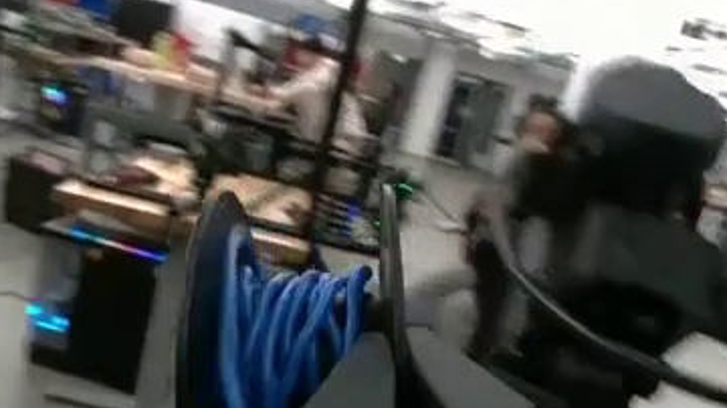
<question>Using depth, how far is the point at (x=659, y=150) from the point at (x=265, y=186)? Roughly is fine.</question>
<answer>Best guess: 2.3 m.</answer>
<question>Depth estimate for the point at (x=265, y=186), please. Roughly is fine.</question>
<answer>The point at (x=265, y=186) sits about 2.5 m away.</answer>
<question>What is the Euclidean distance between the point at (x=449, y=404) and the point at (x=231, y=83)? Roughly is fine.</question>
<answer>Around 3.6 m.</answer>
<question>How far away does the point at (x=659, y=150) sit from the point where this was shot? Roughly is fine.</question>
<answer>About 0.3 m.</answer>
